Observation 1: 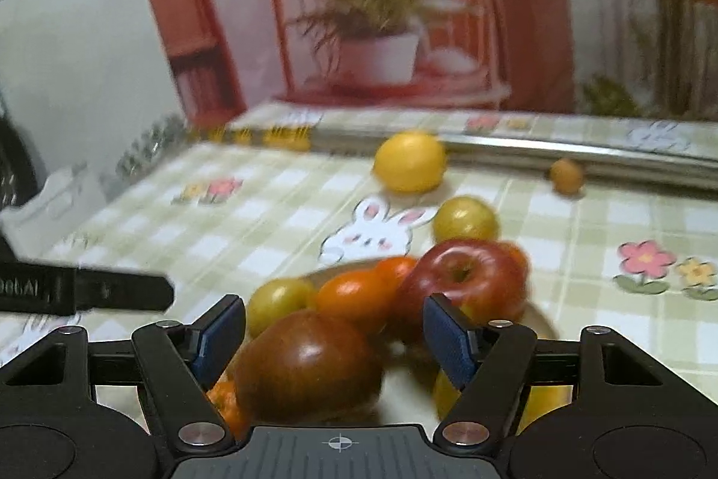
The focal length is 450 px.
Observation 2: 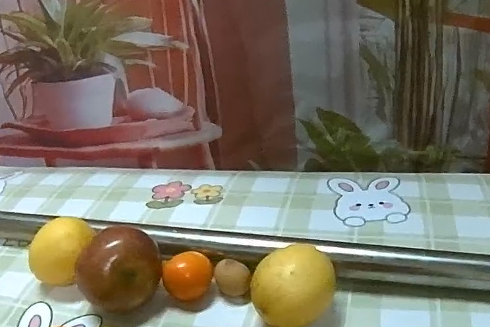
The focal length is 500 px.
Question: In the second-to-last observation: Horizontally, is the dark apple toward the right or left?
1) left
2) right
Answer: 2

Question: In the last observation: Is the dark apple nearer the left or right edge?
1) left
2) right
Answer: 1

